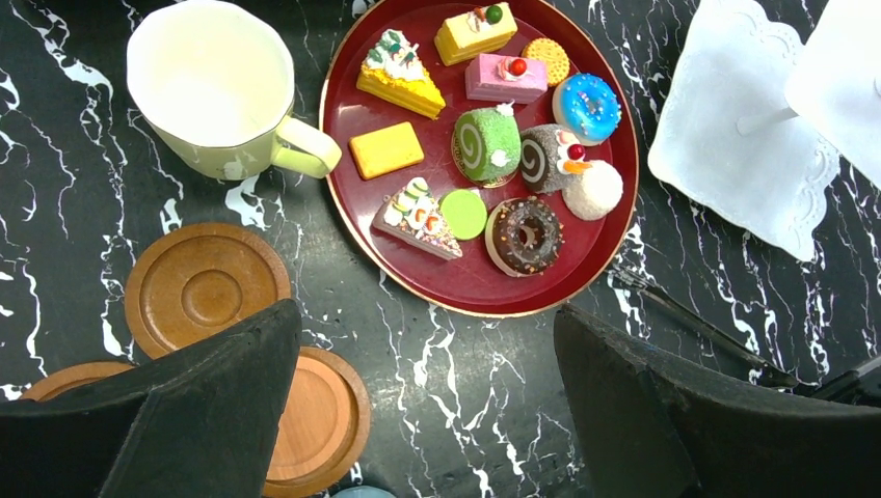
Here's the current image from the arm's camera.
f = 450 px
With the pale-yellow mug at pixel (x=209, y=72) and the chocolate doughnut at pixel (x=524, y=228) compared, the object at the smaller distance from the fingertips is the pale-yellow mug.
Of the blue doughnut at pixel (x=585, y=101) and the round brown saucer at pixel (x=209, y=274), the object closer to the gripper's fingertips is the round brown saucer.
